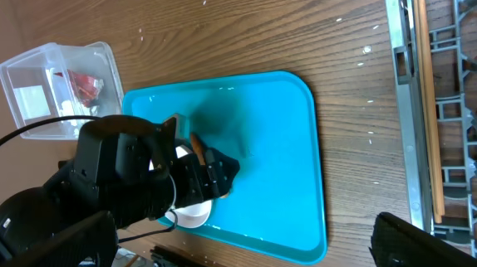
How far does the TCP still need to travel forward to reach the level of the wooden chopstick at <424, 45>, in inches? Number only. 7.6
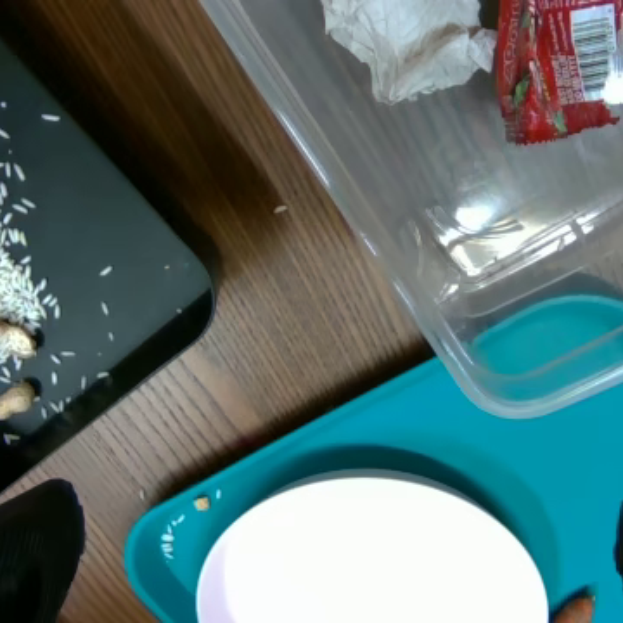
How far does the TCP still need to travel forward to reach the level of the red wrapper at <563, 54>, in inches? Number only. 5.8
